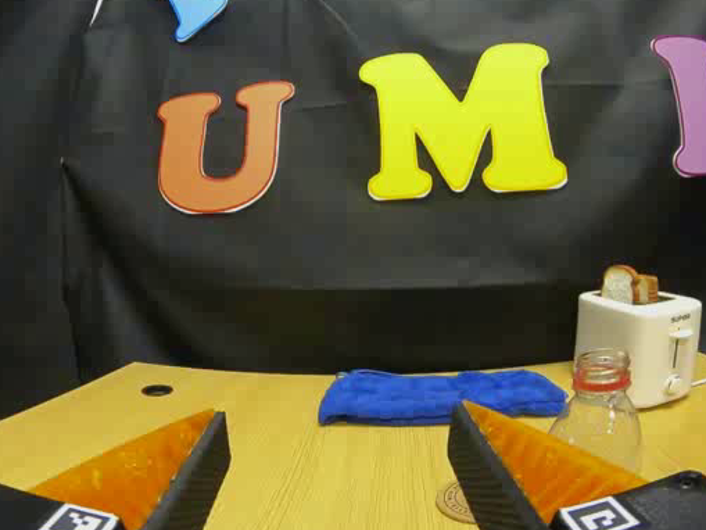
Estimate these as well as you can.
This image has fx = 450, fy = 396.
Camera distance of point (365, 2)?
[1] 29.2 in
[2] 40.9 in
1
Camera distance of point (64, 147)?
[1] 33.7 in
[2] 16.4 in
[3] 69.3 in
1
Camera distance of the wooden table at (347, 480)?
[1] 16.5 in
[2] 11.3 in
1
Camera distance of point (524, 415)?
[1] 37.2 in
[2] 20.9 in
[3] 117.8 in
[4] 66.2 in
2
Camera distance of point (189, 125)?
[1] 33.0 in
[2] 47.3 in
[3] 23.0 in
1
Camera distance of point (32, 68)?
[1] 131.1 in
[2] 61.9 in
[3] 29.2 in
3
